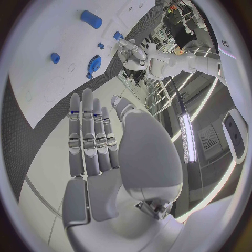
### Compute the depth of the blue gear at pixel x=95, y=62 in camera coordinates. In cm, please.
20.2 cm

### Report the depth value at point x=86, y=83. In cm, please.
29.4 cm

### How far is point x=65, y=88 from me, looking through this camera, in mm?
170 mm

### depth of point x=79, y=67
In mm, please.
166 mm

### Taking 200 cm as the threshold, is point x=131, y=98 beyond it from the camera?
no

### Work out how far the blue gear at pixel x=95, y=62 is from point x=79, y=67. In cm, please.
6.1 cm

